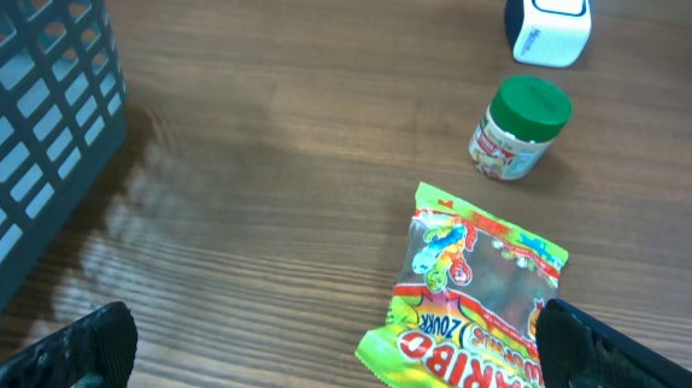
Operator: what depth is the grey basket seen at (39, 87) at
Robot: about 25.1 cm
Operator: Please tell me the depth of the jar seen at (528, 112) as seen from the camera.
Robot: about 33.8 cm
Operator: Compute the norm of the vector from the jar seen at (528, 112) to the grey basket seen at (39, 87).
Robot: about 37.0 cm
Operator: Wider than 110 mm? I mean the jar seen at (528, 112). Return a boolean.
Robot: false
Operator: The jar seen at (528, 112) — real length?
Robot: about 10.3 cm
